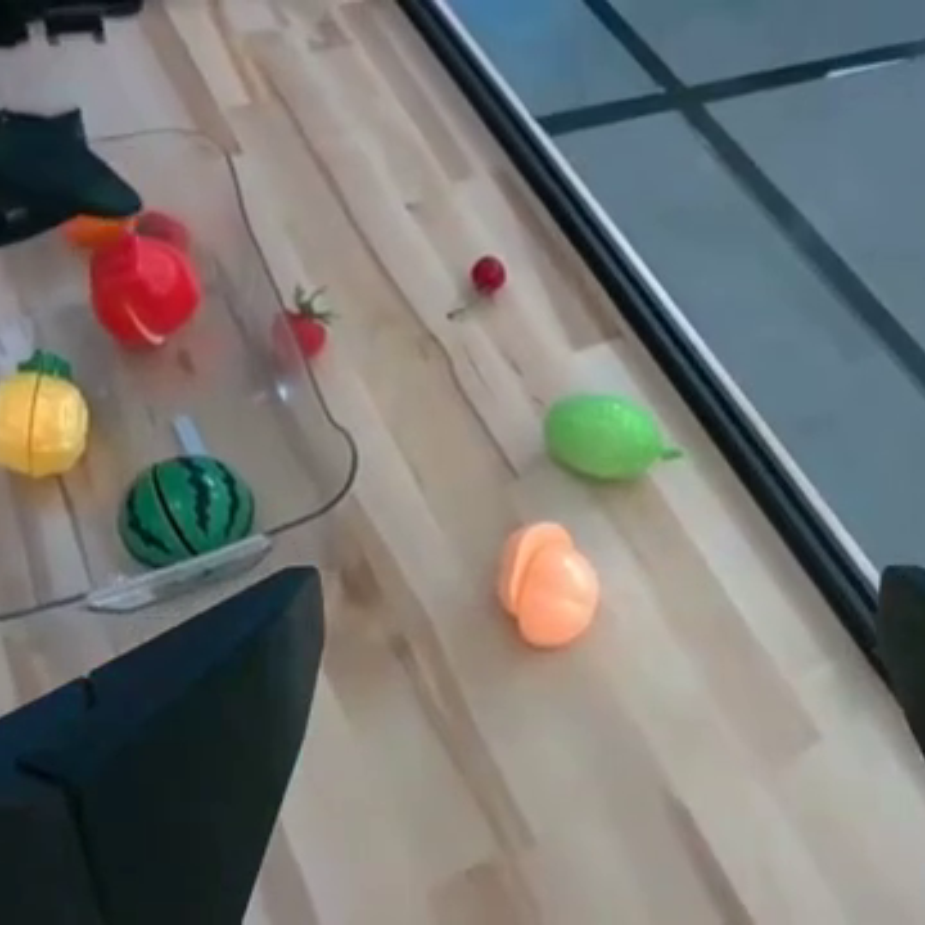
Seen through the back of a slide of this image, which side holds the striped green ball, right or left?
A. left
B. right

B. right

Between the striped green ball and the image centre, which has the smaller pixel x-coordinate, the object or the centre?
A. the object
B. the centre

A. the object

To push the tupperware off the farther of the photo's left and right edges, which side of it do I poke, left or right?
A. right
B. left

B. left

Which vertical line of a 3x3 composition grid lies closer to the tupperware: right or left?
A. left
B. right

A. left

